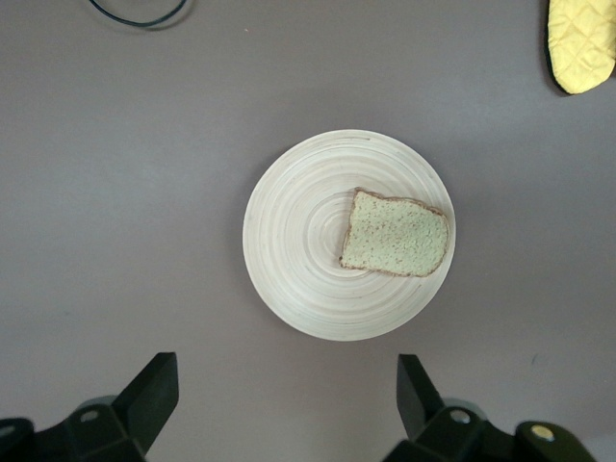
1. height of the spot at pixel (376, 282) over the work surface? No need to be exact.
about 0.02 meters
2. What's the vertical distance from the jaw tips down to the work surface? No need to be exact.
about 0.40 meters
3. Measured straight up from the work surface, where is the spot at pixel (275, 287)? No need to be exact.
about 0.03 meters
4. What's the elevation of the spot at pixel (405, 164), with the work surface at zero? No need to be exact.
about 0.03 meters
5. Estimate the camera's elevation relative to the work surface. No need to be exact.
about 0.55 meters
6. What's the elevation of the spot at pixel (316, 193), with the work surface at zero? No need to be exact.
about 0.02 meters
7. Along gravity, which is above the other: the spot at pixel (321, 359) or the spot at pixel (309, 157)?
the spot at pixel (309, 157)
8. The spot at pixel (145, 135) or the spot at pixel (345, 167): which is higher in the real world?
the spot at pixel (345, 167)
